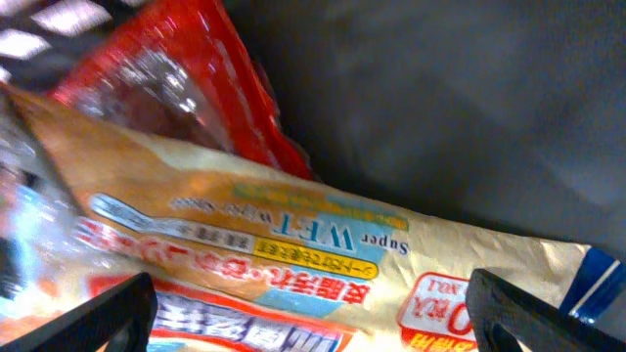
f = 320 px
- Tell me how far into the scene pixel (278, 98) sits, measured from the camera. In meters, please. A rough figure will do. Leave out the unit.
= 0.14
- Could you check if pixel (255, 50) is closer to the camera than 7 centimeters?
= no
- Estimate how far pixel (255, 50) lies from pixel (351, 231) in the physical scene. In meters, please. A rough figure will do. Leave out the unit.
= 0.09
